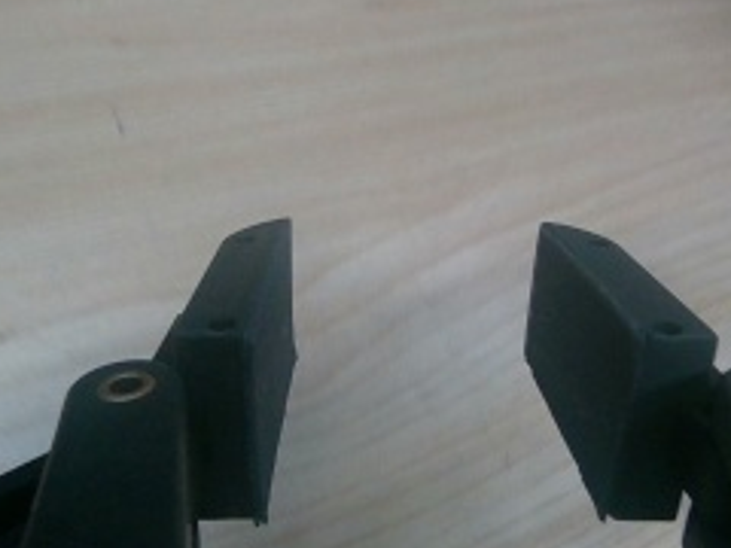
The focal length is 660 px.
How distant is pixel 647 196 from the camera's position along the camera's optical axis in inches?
8.14

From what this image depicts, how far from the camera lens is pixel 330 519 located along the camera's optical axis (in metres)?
0.14

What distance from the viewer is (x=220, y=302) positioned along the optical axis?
83 millimetres

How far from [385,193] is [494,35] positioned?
0.09 metres

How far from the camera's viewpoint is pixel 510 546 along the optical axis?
0.15 metres

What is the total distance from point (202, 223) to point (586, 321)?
12.0 cm

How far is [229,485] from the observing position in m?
0.08

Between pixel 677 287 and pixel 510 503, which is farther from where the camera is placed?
pixel 677 287

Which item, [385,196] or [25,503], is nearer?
[25,503]

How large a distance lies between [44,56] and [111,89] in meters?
0.03

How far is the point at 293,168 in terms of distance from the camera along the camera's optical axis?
19.5 cm

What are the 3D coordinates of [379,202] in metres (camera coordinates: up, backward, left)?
(0.021, -0.192, -0.004)

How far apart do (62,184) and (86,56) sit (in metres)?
0.05

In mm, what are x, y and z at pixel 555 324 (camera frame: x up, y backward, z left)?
(-7, -98, -28)

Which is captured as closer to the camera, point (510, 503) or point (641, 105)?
point (510, 503)

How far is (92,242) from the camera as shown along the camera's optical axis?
17.3 centimetres

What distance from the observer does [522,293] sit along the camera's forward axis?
0.595 feet
